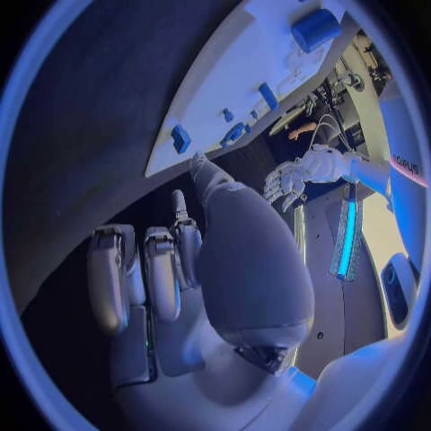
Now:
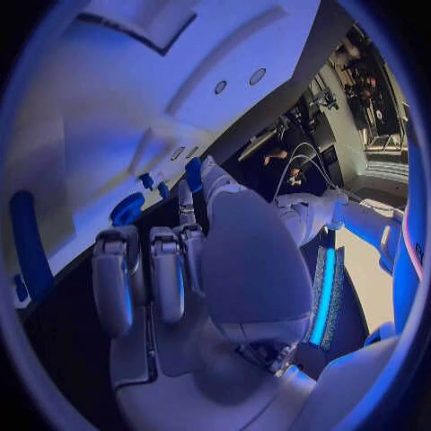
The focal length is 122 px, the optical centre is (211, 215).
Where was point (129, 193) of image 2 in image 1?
[241, 120]
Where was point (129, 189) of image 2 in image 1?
[244, 117]
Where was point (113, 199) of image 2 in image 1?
[239, 118]
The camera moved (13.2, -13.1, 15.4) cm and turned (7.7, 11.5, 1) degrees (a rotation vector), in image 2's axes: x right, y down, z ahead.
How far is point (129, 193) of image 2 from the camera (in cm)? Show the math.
Same point in image 1: (241, 120)
Lens distortion: too large to triangulate
Estimated depth ≈ 14.9 cm
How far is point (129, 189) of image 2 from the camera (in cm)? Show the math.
Same point in image 1: (244, 117)
Lens distortion: too large to triangulate
Estimated depth ≈ 14.0 cm
